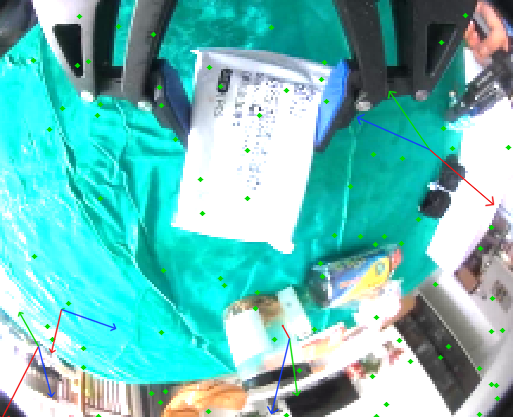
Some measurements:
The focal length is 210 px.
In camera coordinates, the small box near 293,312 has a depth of 8.8 inches.
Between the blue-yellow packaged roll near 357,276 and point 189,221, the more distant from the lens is the blue-yellow packaged roll near 357,276.
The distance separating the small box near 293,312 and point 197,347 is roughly 7.2 inches.
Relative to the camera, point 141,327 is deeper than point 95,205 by 3.5 inches.
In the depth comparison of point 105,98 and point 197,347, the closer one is point 105,98.
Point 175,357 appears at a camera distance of 11.4 inches.
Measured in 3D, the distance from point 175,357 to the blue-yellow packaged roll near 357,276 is 12.8 inches.
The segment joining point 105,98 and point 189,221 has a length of 4.1 inches.
